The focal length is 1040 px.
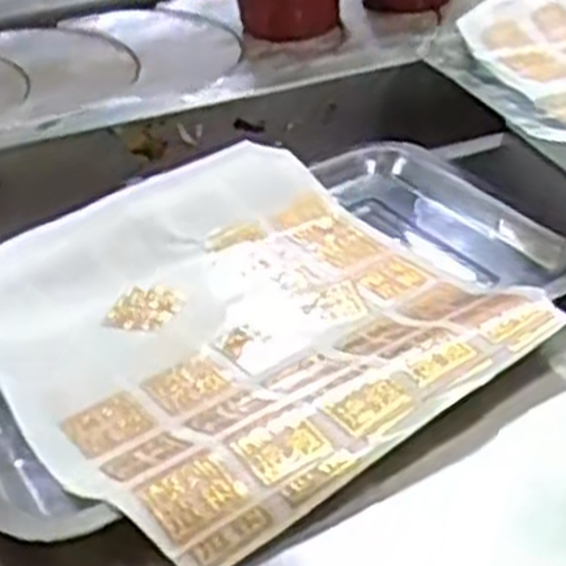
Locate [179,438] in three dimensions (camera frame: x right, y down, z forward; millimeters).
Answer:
(-44, 66, 451)

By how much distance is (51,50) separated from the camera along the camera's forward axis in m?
0.809

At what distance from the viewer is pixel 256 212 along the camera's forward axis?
0.608 meters

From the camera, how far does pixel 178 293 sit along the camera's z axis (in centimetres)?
56.2

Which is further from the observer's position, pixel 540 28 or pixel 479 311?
pixel 540 28

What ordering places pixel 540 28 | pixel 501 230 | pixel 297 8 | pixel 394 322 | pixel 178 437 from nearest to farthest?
pixel 178 437
pixel 394 322
pixel 501 230
pixel 540 28
pixel 297 8

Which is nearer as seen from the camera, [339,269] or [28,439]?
[28,439]

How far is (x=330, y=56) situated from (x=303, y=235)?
0.705ft

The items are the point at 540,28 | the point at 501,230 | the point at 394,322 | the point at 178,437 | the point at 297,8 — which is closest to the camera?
the point at 178,437

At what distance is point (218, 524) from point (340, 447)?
5.8cm

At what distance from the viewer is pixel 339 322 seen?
520 mm

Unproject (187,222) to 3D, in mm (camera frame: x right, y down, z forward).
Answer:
(-54, -34, 600)

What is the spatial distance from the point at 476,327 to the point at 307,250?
0.137m

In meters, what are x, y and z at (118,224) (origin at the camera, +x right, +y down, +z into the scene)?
(-0.091, -0.033, 0.591)

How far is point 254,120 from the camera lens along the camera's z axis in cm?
68.6

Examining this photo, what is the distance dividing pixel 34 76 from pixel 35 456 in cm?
39.7

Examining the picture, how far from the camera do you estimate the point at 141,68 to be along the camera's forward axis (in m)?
0.775

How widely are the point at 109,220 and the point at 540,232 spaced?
0.781 feet

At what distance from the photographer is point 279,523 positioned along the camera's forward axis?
1.311ft

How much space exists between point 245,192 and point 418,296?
0.452 ft

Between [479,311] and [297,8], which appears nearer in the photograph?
[479,311]

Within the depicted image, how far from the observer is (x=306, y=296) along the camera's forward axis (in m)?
0.545

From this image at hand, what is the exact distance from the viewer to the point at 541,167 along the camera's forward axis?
0.626 metres
